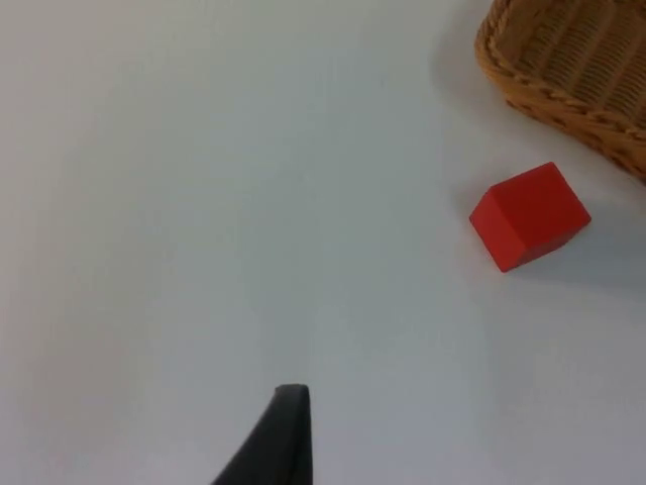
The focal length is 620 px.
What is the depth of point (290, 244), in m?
0.429
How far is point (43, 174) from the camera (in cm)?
43.8
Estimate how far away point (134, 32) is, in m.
0.490
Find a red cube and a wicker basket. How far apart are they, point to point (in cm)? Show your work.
Red cube: pixel (528, 214), depth ≈ 39.3 cm
Wicker basket: pixel (566, 60), depth ≈ 48.5 cm
Gap across the image ≈ 13.9 cm
Depth gap = 48.5 - 39.3 = 9.2 cm
Distance = √(gap across the image² + depth gap²) = √(13.9² + 9.2²) = 16.7 cm
